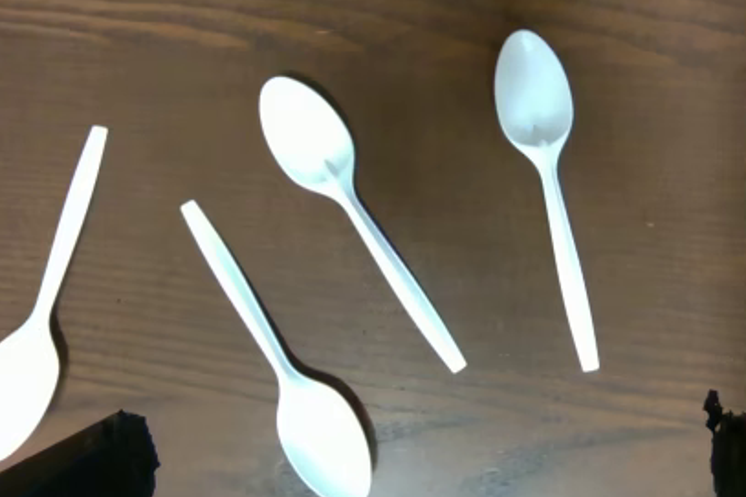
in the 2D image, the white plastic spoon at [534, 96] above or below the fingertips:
above
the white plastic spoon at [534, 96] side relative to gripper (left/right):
right
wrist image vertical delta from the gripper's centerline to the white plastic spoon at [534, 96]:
5 mm up
